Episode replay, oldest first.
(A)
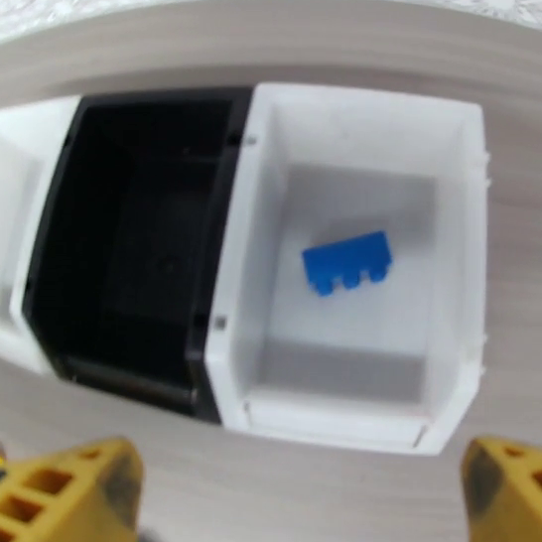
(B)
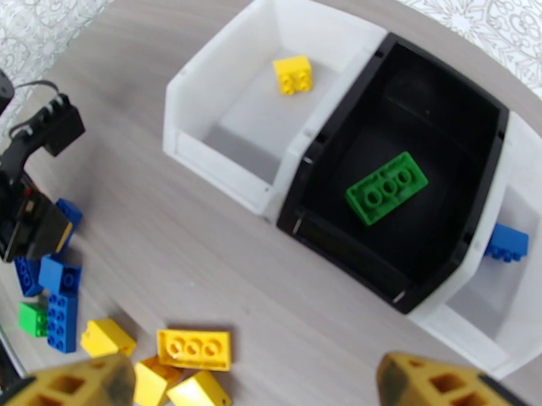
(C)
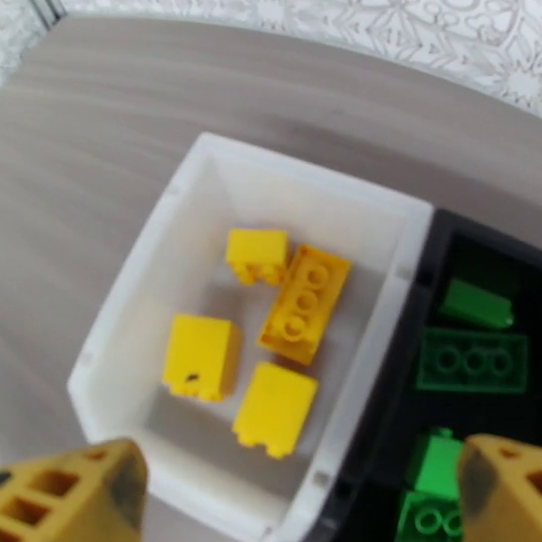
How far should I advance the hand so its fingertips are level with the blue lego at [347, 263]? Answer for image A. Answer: About 141 millimeters along the axis.
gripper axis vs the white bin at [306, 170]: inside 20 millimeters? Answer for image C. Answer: no
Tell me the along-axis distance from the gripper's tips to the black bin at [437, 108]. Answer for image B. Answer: It's 186 millimeters.
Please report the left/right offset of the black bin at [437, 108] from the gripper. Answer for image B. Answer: Best guess: 156 millimeters right.
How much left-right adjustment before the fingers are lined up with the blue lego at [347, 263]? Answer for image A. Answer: Estimate: 19 millimeters right.
